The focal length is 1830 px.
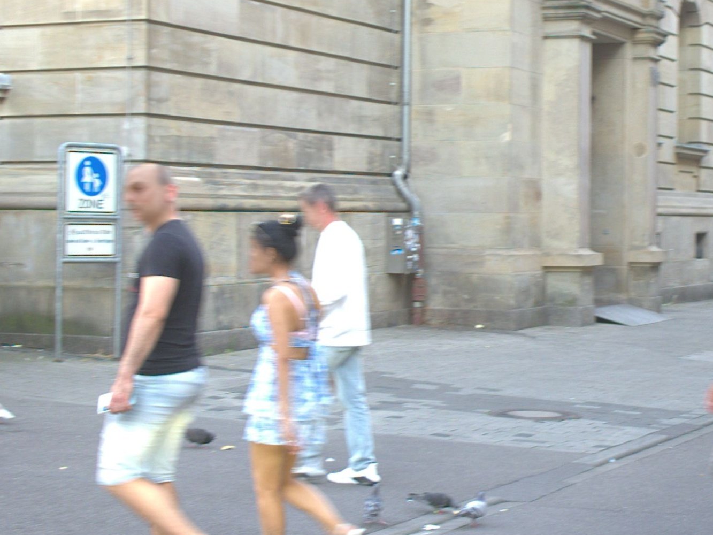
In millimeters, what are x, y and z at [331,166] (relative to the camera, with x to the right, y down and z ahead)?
(-298, -1192, 21702)

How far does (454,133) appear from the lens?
23675 millimetres

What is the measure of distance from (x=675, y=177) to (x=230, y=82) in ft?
33.8

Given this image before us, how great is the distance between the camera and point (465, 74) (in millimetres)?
23622

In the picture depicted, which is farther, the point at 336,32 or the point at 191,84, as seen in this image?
the point at 336,32

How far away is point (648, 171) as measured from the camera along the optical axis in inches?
1080

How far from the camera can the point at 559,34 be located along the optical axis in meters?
24.3

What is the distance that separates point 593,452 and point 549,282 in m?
10.9

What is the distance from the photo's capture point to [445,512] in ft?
33.1

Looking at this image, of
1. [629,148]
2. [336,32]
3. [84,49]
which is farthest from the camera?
[629,148]

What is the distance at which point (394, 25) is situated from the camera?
23.3m

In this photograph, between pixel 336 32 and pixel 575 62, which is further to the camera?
pixel 575 62

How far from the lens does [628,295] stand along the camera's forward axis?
2730cm

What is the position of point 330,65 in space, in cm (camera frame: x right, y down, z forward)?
(-30, -237, 2166)

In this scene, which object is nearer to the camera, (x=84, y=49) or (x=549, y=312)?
(x=84, y=49)

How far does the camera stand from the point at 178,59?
18.4m

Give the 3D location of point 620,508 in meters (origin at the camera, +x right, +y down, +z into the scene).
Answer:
(1.52, 1.38, 10.55)

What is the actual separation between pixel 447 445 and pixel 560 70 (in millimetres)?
12134

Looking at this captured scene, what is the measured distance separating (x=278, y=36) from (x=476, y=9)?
4025 mm

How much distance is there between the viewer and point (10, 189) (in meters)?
18.9

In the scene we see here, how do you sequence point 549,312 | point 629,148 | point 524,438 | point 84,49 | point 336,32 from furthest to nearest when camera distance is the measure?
point 629,148 > point 549,312 > point 336,32 > point 84,49 > point 524,438

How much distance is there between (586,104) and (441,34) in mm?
2200

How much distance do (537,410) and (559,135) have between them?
936 centimetres
